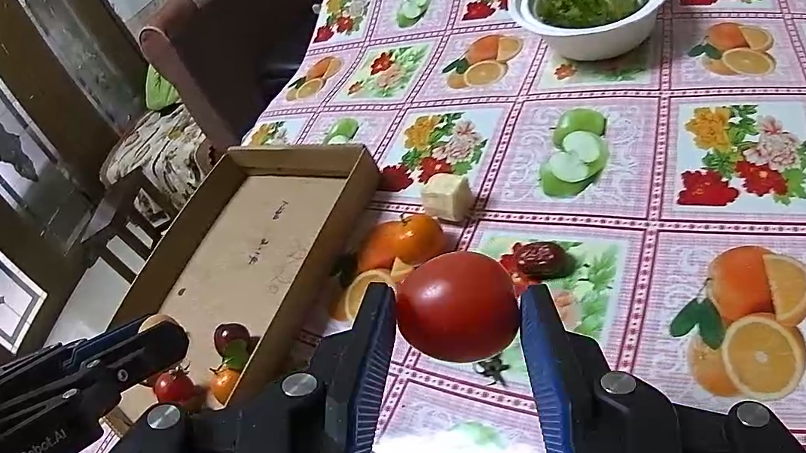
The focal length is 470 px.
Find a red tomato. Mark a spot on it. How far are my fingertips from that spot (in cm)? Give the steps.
Where the fingertips would meet: pixel (458, 305), depth ≈ 12.9 cm
Red tomato: pixel (457, 314), depth ≈ 11.7 cm
Forward = object depth − fingertip depth = 11.7 − 12.9 = -1.2 cm
Right of the fingertips ≈ 0.0 cm
Down from the fingertips ≈ -0.1 cm
Total distance = √(forward² + right² + down²) = √((-1.2)² + 0.0² + (-0.1)²) = 1.2 cm
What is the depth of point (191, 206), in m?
0.433
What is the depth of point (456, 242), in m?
0.320
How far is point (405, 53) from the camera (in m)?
0.538
